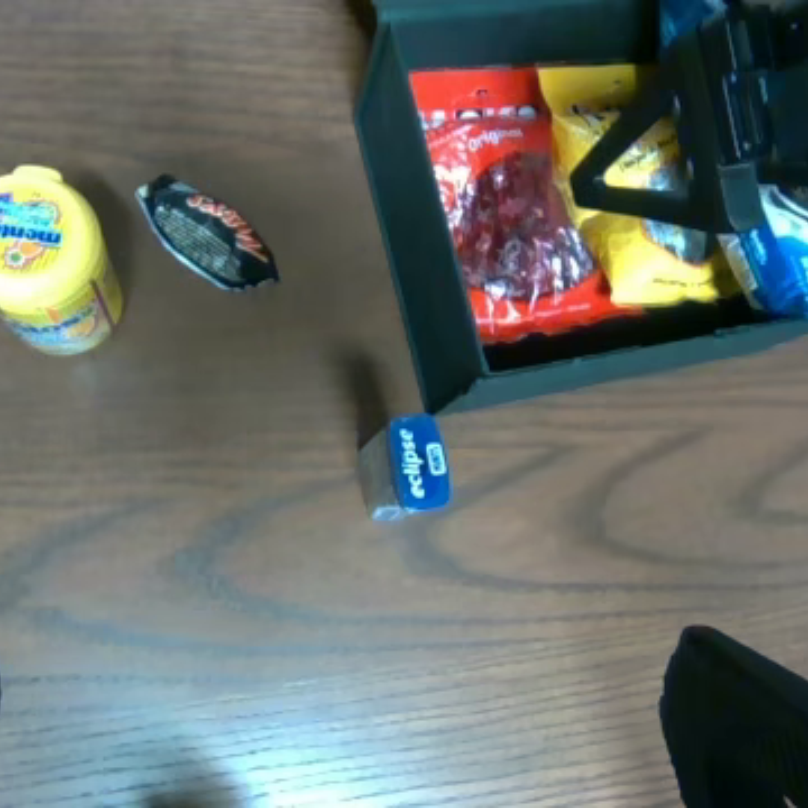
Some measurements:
Would a person carrying the black snack packet over to the lid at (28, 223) have to move it toward the right or the left side of the photo?
Answer: left
Does the black snack packet come in wider than 2.1 centimeters?
Answer: yes
